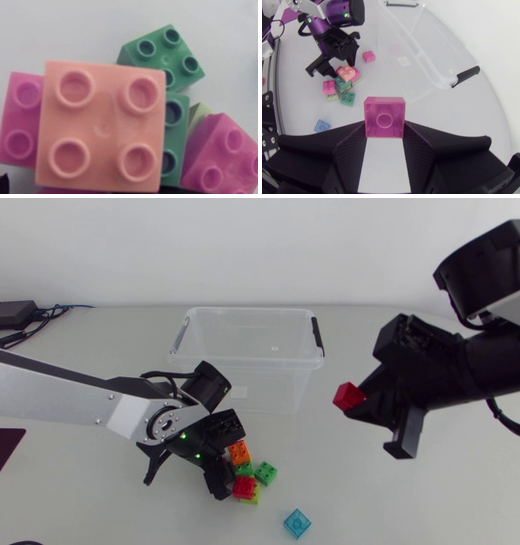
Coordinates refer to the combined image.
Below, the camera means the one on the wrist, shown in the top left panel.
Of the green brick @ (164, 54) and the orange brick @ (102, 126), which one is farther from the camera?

The green brick.

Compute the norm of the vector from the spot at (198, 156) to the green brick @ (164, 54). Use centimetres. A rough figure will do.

5 centimetres.

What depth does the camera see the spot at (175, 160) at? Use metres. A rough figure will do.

0.08 metres.

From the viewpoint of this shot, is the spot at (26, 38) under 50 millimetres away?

No.

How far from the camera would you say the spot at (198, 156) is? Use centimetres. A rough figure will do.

8 centimetres.

